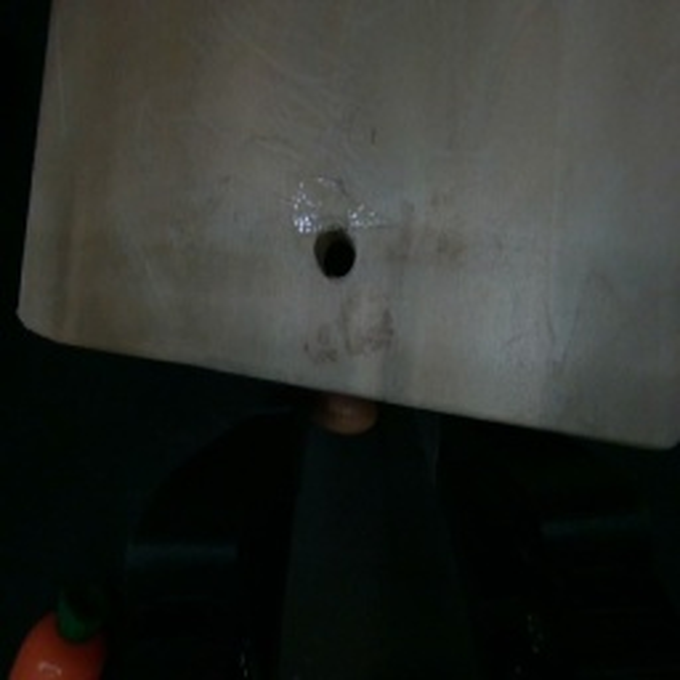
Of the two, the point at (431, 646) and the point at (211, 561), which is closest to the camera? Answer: The point at (211, 561)
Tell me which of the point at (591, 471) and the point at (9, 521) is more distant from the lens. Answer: The point at (9, 521)
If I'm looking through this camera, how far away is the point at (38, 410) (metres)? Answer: Approximately 0.204 m
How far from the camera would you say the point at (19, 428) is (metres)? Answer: Approximately 0.205 m
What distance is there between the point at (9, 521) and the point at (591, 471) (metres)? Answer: Approximately 0.250 m
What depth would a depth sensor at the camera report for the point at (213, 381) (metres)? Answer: Approximately 0.193 m
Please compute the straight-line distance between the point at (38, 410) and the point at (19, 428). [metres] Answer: Approximately 0.012 m
